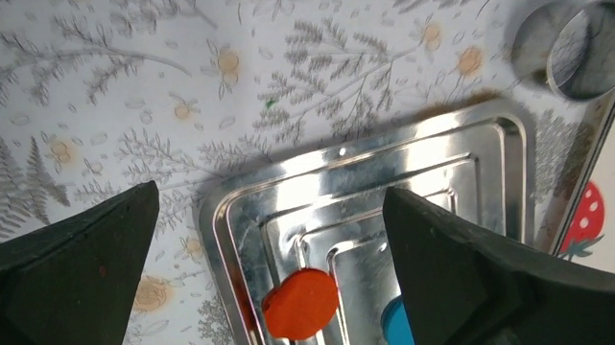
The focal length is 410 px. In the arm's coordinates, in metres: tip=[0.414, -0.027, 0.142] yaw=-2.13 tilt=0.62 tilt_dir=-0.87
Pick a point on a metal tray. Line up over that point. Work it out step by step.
Metal tray: pixel (291, 218)
Spot straight below the gripper: (229, 120)
Gap right in the image: about 0.043 m
Gap up in the image: about -0.076 m
Image right, in the arm's axes = (cos(yaw), sin(yaw)) = (cos(-2.13), sin(-2.13)) = (-0.531, -0.848)
Image up, in the arm's axes = (-sin(yaw), cos(yaw)) = (0.848, -0.531)
Move = gap right * image right + gap up * image up = 0.043 * (-0.531, -0.848) + (-0.076) * (0.848, -0.531) = (-0.087, 0.004) m
New position = tip + move = (0.414, -0.027) + (-0.087, 0.004) = (0.327, -0.023) m
Distance to move = sqrt((-0.087)^2 + 0.004^2) = 0.087 m
Already lined up (within 0.02 m)? 0.087 >= 0.02, so no
